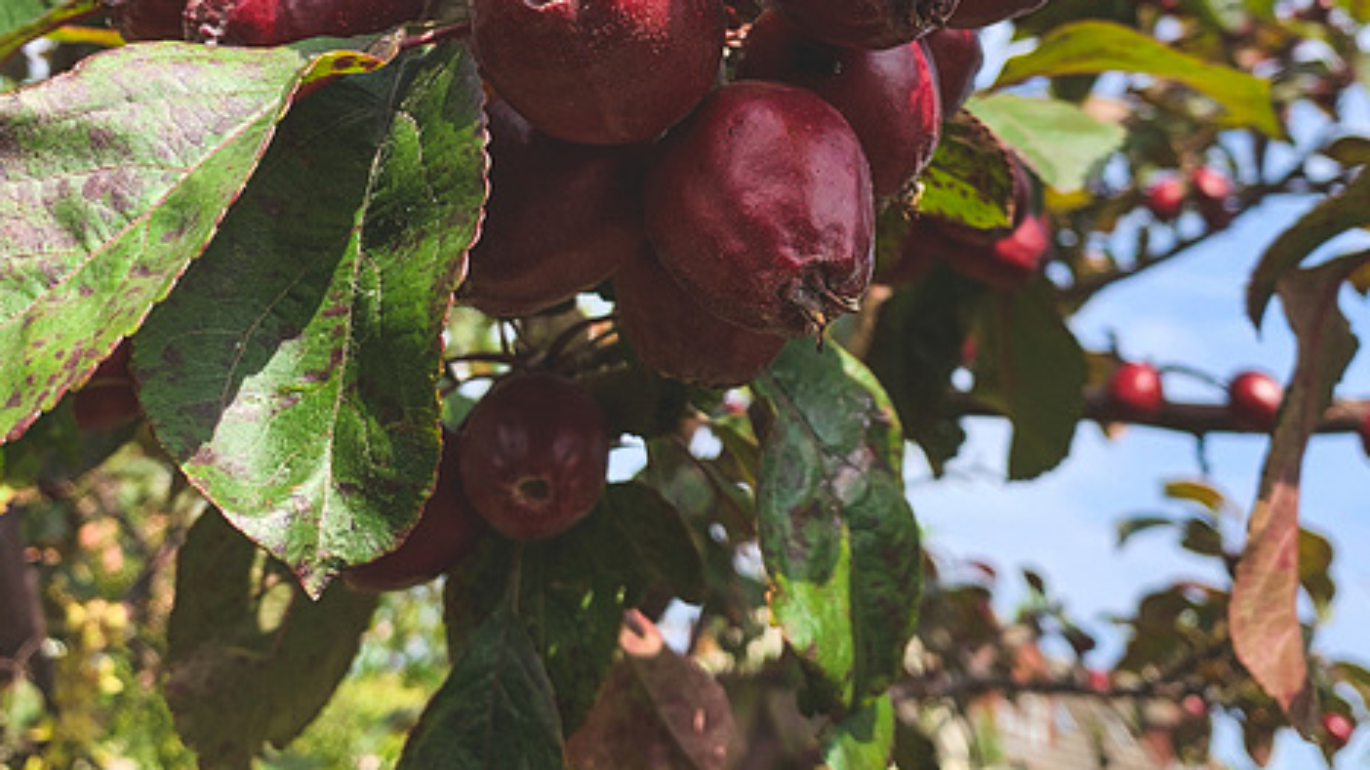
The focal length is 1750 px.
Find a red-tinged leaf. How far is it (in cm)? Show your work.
Location: (1277, 499)
Edge pixels: (1266, 686), (1324, 264)
Apparent size = sqrt((1324 - 1266)^2 + (686 - 264)^2) = 426 px
Physical size: about 9.3 cm
Depth = focal length * physical size / apparent size = 1750 * 9.3 / 426 = 38.2 cm
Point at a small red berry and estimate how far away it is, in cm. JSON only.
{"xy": [598, 24], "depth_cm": 22.5}
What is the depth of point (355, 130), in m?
0.243
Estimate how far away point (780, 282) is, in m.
0.235
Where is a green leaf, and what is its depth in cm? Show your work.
Location: (326, 317)
Edge pixels: (256, 540), (408, 60)
Apparent size = sqrt((408 - 256)^2 + (540 - 60)^2) = 503 px
Physical size: about 6.5 cm
Depth = focal length * physical size / apparent size = 1750 * 6.5 / 503 = 22.6 cm
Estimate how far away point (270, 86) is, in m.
0.230
